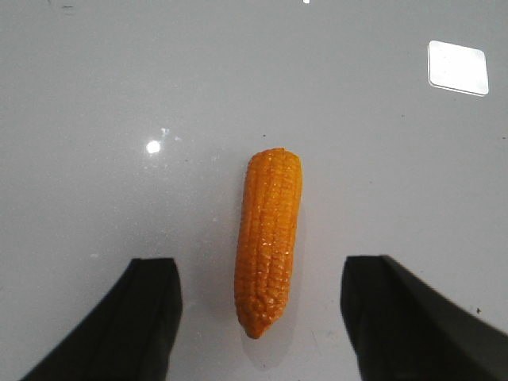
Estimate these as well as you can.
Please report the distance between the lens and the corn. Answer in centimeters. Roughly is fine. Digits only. 26
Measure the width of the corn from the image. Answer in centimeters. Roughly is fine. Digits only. 4
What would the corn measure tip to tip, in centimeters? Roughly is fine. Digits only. 14
